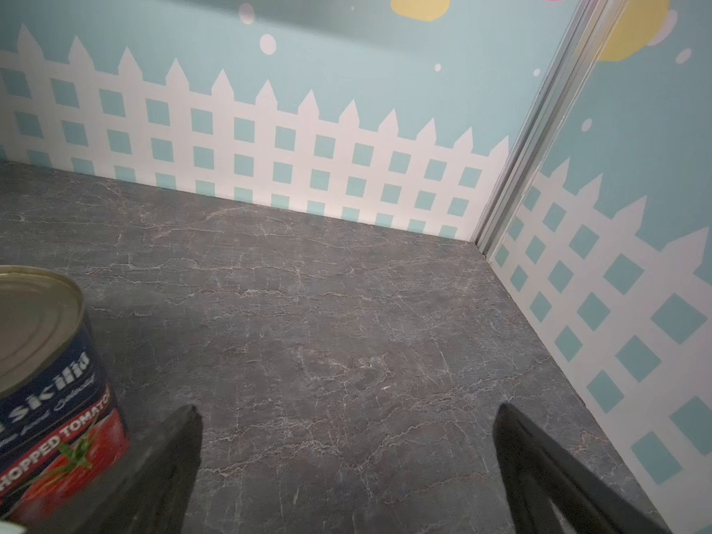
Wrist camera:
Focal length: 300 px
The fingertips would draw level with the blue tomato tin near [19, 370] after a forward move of 0.016m.
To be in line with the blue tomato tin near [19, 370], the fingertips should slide 0.113m to the left.
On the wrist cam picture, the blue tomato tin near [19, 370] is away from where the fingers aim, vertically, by 0.007m up.
